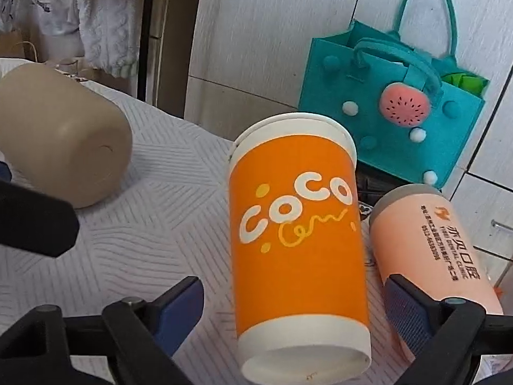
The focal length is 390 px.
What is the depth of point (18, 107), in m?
0.205
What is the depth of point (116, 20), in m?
0.846
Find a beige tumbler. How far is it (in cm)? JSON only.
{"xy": [52, 128], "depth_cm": 19.9}
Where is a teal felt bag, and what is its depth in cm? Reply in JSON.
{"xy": [410, 108], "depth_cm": 56.2}
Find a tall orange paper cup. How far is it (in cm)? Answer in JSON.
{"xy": [295, 239], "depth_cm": 17.0}
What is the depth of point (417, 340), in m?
0.103
